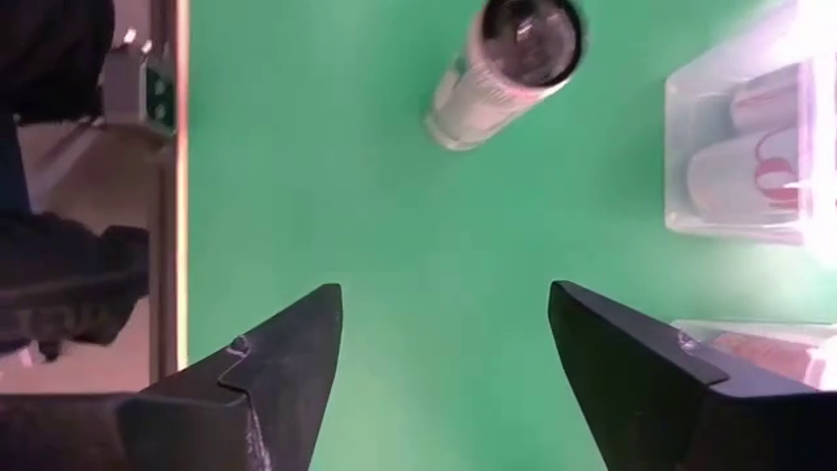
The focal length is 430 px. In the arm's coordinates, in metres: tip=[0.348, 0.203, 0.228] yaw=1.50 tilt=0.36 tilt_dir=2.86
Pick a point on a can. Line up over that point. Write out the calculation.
Can: pixel (510, 59)
Spot straight below the gripper: (404, 257)
Offset right in the image ≈ 0.046 m
Offset up in the image ≈ 0.105 m
Image right, in the arm's axes = (cos(yaw), sin(yaw)) = (cos(1.50), sin(1.50)) = (0.071, 0.997)
Image up, in the arm's axes = (-sin(yaw), cos(yaw)) = (-0.997, 0.071)
Move = offset right × image right + offset up × image up = 0.046 × (0.071, 0.997) + 0.105 × (-0.997, 0.071) = (-0.101, 0.053) m
Goal = tip + move = (0.348, 0.203) + (-0.101, 0.053) = (0.247, 0.256) m
Distance to move = √((-0.101)² + 0.053²) = 0.114 m
Lined up before the move (within 0.02 m)? 0.114 ≥ 0.02, so no
